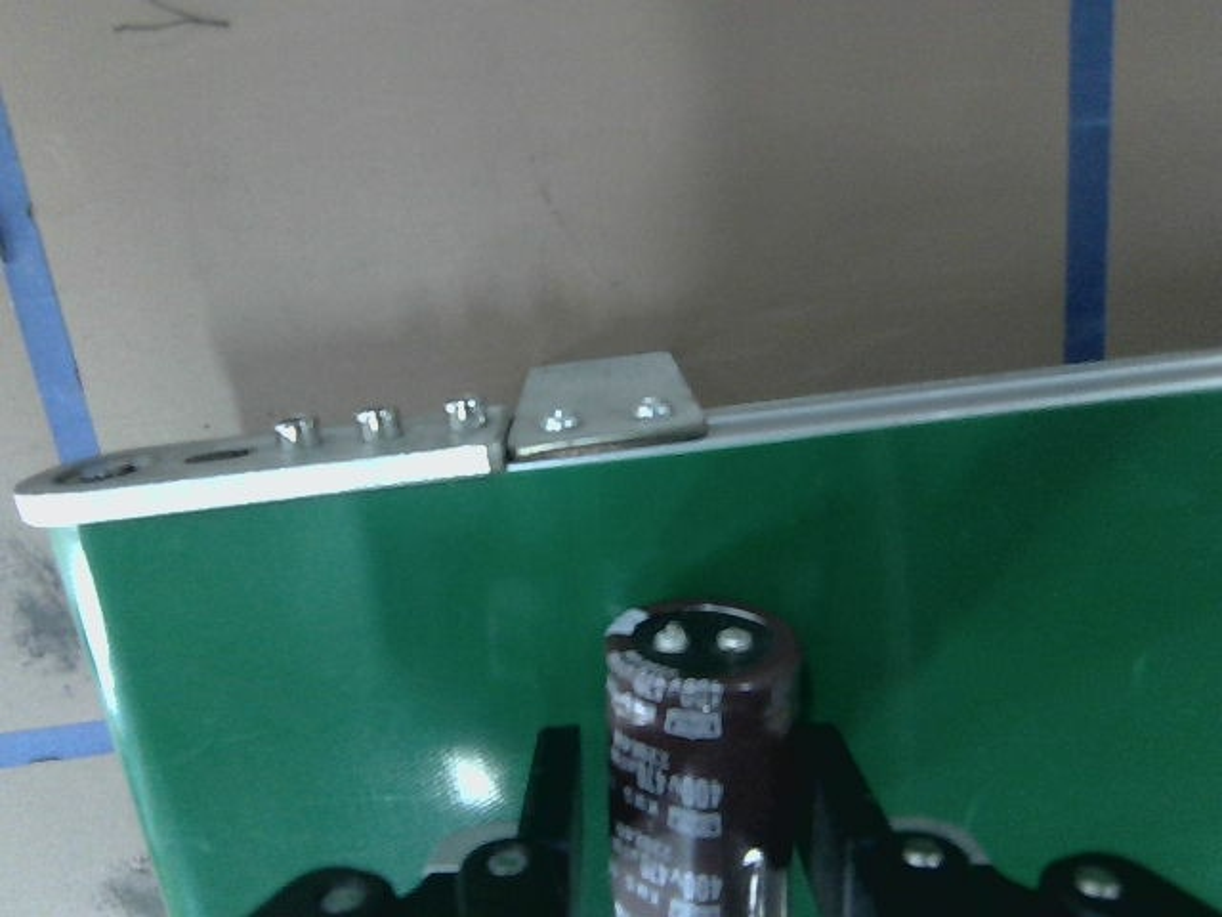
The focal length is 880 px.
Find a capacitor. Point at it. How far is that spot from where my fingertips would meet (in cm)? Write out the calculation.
Where the fingertips would meet: at (684, 778), depth ≈ 16.0 cm
Capacitor: at (701, 747), depth ≈ 13.1 cm
Forward = object depth - fingertip depth = 13.1 - 16.0 = -2.9 cm
Right of the fingertips ≈ 0.0 cm
Down from the fingertips ≈ -1.5 cm
Distance = √(forward² + right² + down²) = √((-2.9)² + 0.0² + (-1.5)²) = 3.3 cm
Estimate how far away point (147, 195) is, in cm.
19.7
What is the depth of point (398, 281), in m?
0.204
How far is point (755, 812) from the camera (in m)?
0.135
